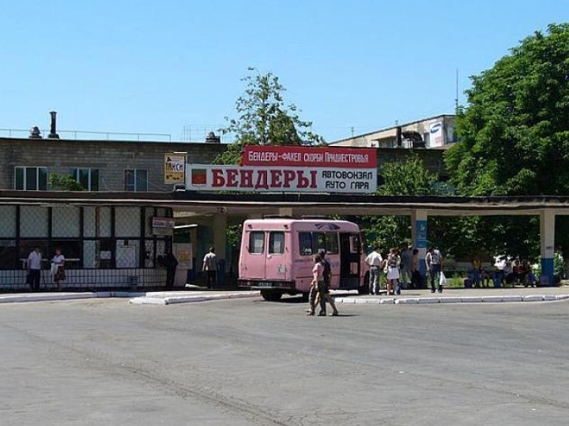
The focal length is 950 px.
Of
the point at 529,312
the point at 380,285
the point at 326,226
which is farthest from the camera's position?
the point at 380,285

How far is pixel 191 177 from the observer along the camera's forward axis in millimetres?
37609

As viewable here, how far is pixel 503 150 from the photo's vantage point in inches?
1954

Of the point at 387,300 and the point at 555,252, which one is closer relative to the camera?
the point at 387,300

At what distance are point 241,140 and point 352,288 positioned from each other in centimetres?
2695

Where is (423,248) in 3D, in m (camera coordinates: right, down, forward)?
(5.67, 1.47, 38.64)

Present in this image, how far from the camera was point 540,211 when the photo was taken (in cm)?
4030

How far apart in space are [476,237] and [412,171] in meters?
6.88

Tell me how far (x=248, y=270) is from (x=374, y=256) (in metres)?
4.24

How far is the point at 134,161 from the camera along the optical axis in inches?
2234

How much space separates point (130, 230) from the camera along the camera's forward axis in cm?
3601

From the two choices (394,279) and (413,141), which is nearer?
(394,279)

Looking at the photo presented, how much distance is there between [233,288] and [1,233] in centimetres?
966

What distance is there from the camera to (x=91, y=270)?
116ft

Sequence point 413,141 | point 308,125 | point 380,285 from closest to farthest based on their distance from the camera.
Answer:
point 380,285, point 308,125, point 413,141

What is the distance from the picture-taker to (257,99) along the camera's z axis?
191 ft

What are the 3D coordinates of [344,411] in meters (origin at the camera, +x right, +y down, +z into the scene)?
(0.65, 2.12, 10.09)

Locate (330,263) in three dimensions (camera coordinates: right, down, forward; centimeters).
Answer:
(153, 166, 3133)

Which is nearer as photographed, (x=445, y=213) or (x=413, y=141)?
(x=445, y=213)

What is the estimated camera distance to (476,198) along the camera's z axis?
38.6 metres

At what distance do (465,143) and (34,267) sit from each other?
28631 millimetres

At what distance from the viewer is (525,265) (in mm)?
41126

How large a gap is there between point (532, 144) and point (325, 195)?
1558 centimetres
